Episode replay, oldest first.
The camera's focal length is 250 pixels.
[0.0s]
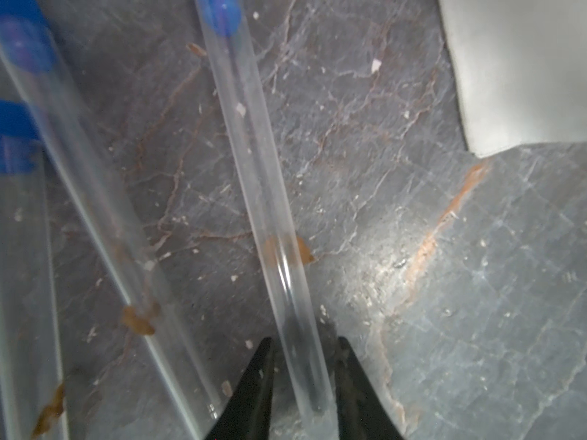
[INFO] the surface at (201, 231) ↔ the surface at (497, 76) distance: 123mm
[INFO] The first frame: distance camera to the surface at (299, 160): 91mm
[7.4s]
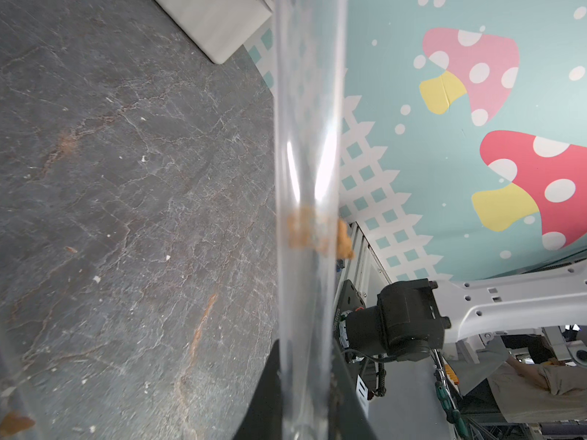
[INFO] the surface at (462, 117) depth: 475mm
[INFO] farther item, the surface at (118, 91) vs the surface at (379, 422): the surface at (379, 422)
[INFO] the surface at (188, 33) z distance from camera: 368mm
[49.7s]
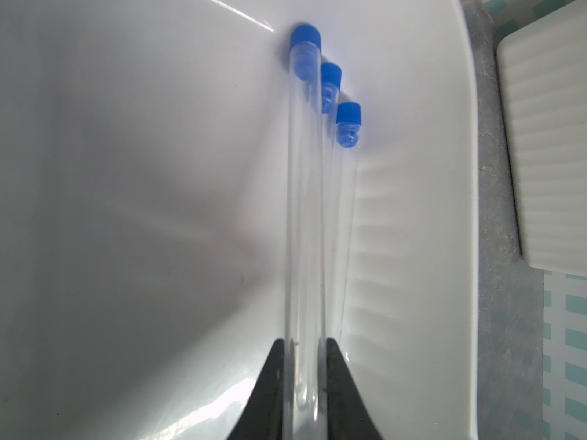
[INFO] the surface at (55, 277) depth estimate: 74mm
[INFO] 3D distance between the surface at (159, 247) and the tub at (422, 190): 122mm
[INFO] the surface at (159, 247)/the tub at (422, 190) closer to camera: the surface at (159, 247)
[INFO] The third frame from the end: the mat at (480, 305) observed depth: 98mm
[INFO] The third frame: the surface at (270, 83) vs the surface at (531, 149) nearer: the surface at (270, 83)
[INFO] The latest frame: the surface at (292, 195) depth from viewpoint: 122mm
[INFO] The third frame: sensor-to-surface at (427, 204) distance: 123mm
